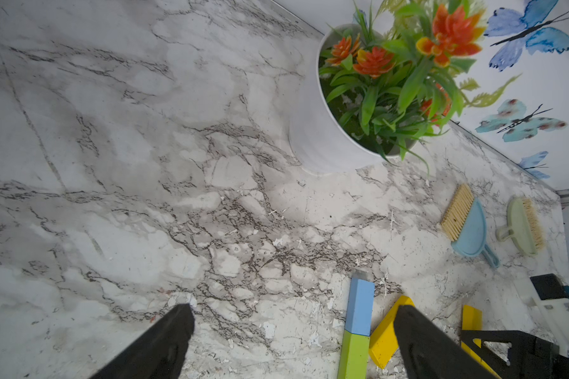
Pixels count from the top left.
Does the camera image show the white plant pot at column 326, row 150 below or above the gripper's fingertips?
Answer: above
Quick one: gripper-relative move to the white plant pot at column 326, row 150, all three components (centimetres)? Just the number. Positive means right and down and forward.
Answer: +3.4, -2.7, +14.6
